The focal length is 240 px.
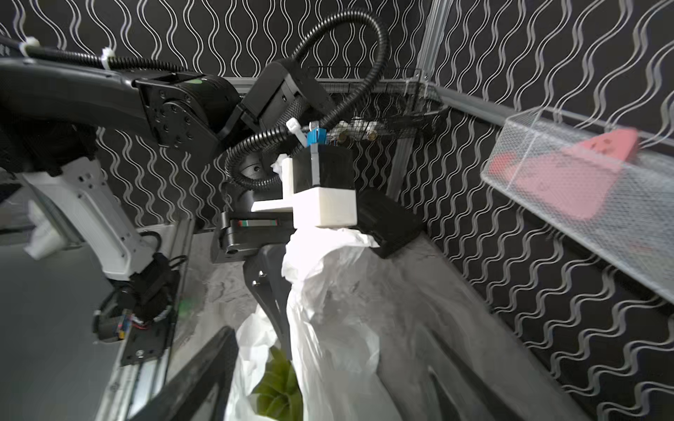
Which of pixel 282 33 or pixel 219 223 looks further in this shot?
pixel 282 33

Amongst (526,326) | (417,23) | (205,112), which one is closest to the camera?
(205,112)

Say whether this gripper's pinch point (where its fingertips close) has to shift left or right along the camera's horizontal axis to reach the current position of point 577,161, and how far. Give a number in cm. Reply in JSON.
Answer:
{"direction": "right", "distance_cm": 36.2}

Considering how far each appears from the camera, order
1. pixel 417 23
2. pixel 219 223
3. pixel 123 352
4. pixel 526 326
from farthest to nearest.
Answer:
pixel 417 23 > pixel 526 326 > pixel 123 352 > pixel 219 223

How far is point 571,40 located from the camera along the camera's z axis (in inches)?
16.62

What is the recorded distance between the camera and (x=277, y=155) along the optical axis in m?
0.210

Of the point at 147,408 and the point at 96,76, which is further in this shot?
the point at 96,76

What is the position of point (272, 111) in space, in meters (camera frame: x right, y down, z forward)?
(-0.049, -0.079, 0.211)

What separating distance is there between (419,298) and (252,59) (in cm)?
69.3

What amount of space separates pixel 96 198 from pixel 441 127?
806 mm

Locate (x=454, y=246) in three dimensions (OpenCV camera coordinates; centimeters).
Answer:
(37.7, 10.9, 69.7)

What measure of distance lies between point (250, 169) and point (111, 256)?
0.355 metres

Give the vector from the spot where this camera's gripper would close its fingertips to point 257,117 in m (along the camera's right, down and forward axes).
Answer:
(-0.066, -0.127, 0.123)

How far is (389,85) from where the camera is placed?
69.8cm

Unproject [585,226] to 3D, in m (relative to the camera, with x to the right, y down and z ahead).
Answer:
(0.364, 0.027, 0.333)

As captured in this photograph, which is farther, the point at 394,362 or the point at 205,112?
the point at 394,362

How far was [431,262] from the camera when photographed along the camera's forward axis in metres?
0.711

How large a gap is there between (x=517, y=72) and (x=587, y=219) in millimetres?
338

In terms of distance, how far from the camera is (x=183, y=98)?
0.703ft

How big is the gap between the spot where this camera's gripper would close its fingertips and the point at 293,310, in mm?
55

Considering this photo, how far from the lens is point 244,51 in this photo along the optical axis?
558 mm

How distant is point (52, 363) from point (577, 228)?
88.6cm

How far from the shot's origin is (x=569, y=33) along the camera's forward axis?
425mm

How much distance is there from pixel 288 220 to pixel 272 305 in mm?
69

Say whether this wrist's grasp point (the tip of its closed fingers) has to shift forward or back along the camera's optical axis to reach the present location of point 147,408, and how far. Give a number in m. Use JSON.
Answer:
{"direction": "back", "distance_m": 0.040}

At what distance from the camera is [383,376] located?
0.457 metres

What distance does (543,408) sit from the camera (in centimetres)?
44.5
